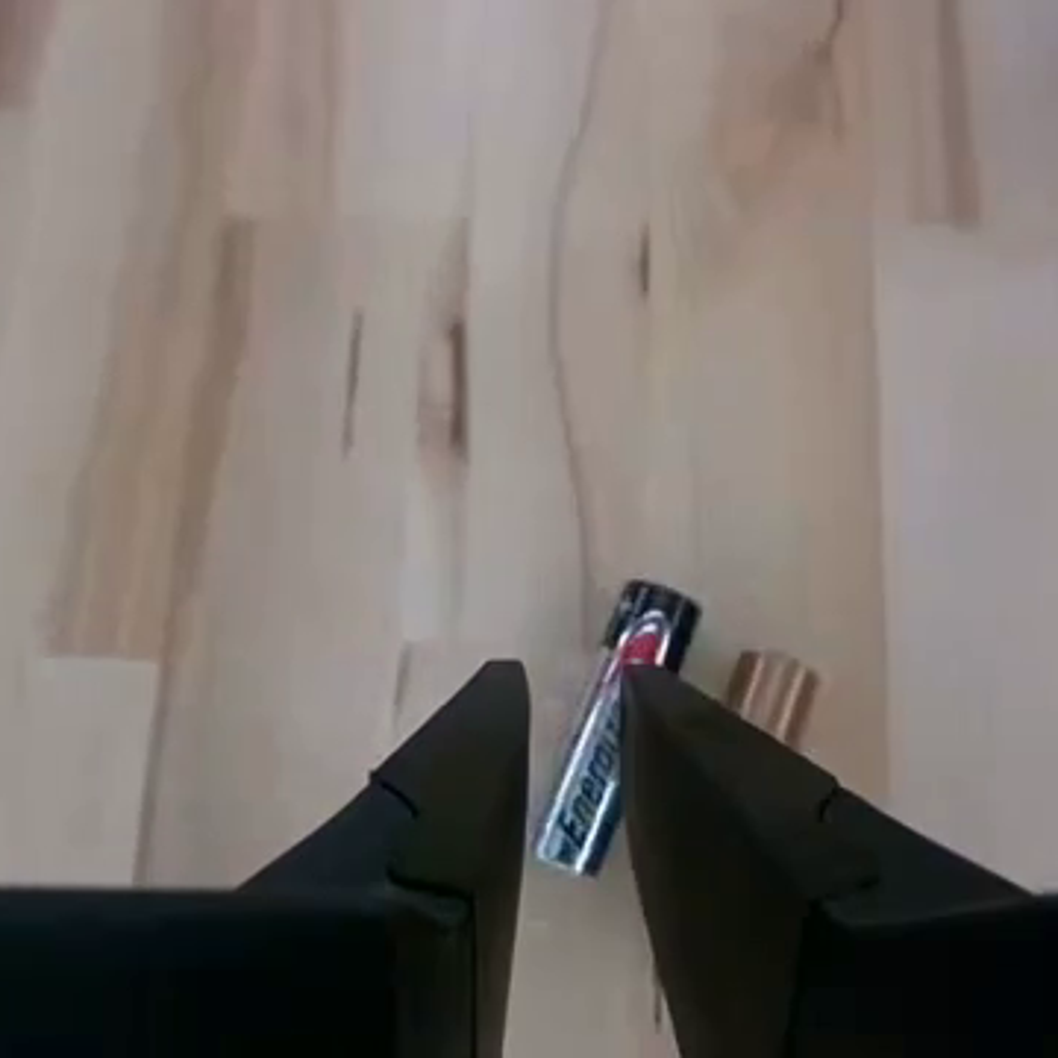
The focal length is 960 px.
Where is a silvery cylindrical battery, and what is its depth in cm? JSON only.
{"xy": [650, 621], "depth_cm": 16.0}
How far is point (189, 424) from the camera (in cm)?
18.6
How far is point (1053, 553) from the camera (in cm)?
17.0
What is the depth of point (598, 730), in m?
0.158
